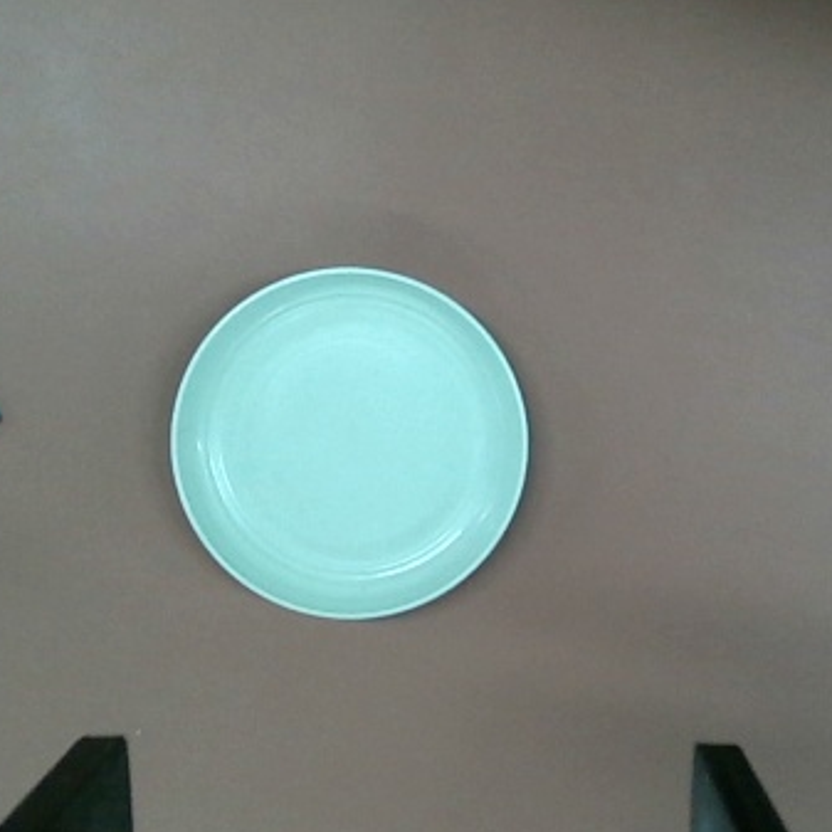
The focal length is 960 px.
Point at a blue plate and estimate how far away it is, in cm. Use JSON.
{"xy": [346, 435], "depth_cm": 55.4}
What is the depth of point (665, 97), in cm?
55.1
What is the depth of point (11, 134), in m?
0.536
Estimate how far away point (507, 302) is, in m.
0.558
